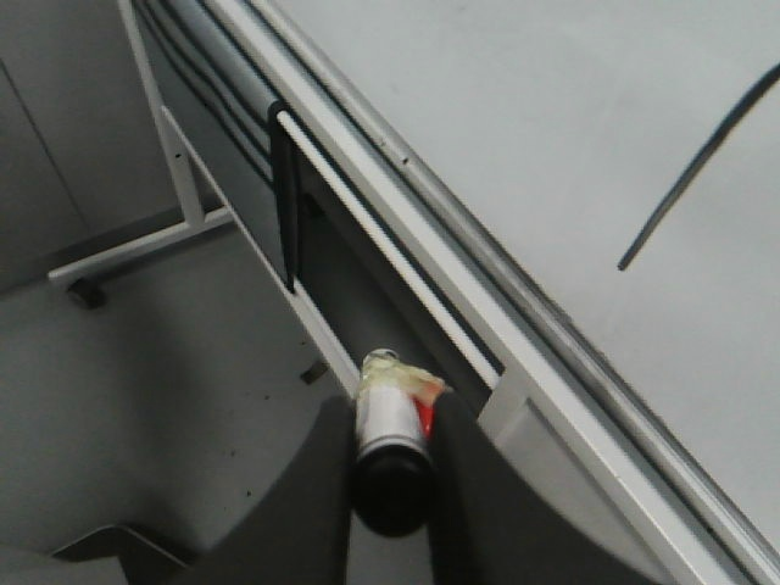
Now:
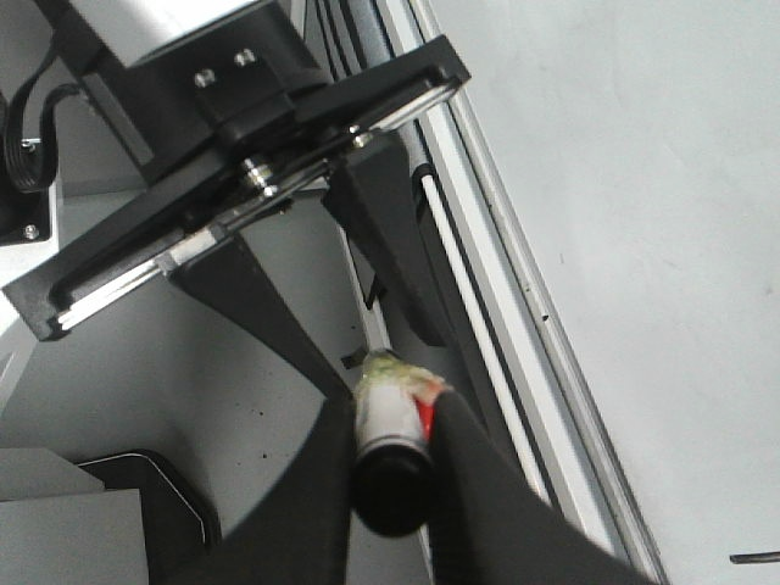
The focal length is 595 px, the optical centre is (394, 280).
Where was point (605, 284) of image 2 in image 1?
[429, 82]
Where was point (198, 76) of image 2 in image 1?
out of view
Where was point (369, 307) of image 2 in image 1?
[294, 292]
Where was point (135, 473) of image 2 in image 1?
[112, 546]
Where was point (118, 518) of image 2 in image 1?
out of view
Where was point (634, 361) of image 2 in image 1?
[474, 138]
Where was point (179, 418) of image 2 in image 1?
[149, 484]
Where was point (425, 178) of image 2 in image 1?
[280, 115]
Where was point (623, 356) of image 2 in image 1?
[466, 142]
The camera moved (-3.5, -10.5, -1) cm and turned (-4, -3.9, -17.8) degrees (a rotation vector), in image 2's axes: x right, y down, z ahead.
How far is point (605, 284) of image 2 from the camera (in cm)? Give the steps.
Same point in image 1: (429, 82)
Lens distortion: small
Corrected for the turn = (429, 82) rotated by (4, 3.9, 17.8) degrees = (538, 61)
Shift in y = 61 − 284 = -223 px
Pixels from centre = 61 − 280 = -219 px
Depth = (focal length × move down − pixels from centre × move ahead) / shift = (595 × (-10.5) − (-219) × (-1)) / (-223) = (-6247.5 − 219) / (-223) = -6466.5 / (-223) = 29.0 cm
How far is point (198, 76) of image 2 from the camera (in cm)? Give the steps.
Same point in image 1: out of view, so can't triangulate
Estimated depth ≈ 15.6 cm
